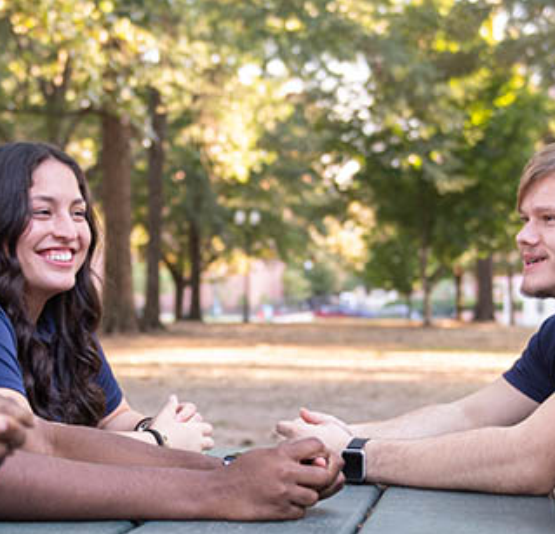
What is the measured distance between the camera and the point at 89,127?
2770 centimetres

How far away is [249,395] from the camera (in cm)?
1311

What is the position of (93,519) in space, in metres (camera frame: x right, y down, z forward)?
(-0.34, 0.46, 2.25)

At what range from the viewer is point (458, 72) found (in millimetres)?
23703

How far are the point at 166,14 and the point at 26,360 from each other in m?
12.1

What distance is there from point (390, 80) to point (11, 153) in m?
20.3

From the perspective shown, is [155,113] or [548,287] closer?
[548,287]

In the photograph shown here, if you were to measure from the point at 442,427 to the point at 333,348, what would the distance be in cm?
2183

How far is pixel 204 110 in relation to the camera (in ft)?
76.8

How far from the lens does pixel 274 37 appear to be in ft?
74.6

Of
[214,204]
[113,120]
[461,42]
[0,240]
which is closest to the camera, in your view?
[0,240]

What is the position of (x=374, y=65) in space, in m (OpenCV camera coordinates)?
(1.80, -3.72, 23.65)

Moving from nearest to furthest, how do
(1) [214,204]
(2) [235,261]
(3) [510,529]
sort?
(3) [510,529] → (1) [214,204] → (2) [235,261]

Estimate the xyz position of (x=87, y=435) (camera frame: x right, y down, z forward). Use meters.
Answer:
(-0.42, 0.37, 2.76)

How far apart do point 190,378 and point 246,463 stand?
1327 centimetres

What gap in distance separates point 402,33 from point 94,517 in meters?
22.4

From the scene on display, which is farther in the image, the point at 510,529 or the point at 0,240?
the point at 0,240

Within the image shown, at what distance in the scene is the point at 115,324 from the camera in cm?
2587

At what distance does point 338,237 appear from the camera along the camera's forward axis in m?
55.8

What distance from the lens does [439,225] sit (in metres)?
37.2

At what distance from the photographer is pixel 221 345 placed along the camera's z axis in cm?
2554

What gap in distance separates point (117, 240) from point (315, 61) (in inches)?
202

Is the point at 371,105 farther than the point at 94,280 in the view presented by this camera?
Yes
